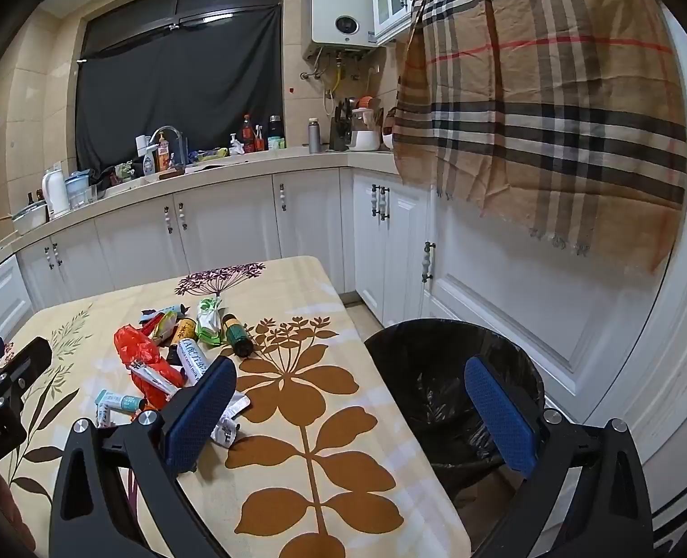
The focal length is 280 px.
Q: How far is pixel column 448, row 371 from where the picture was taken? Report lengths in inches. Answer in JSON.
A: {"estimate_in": 17.2}
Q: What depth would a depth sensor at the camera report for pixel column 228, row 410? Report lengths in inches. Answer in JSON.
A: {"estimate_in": 8.3}
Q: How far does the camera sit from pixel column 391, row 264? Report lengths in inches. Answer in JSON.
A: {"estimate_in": 39.0}
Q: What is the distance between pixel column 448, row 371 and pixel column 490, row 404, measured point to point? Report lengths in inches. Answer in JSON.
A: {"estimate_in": 15.4}
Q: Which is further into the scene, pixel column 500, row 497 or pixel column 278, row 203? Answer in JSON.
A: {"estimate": "pixel column 278, row 203"}
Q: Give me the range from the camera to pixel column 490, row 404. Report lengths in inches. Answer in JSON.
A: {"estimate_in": 3.3}
